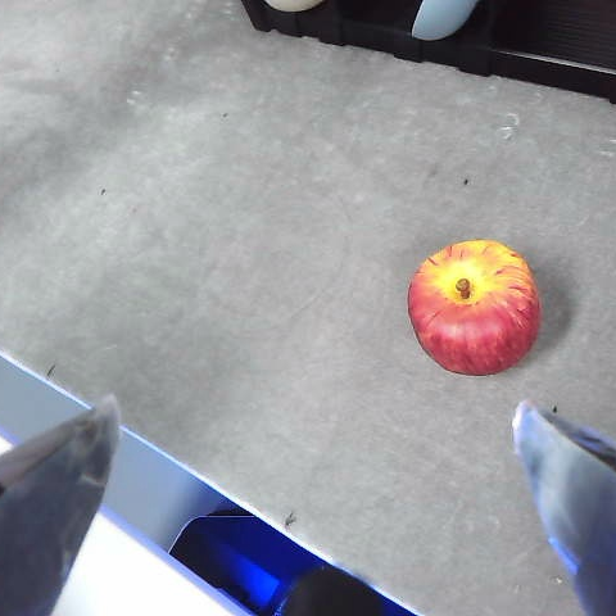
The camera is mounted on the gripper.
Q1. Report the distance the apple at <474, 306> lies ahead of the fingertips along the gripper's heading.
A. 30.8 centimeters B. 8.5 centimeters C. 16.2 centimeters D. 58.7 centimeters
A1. C. 16.2 centimeters

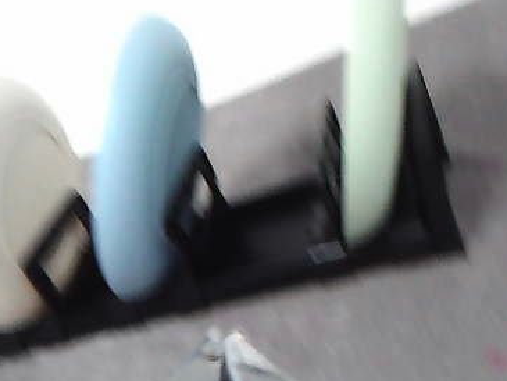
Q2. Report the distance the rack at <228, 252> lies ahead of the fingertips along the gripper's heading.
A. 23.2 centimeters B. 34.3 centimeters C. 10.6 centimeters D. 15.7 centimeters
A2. B. 34.3 centimeters

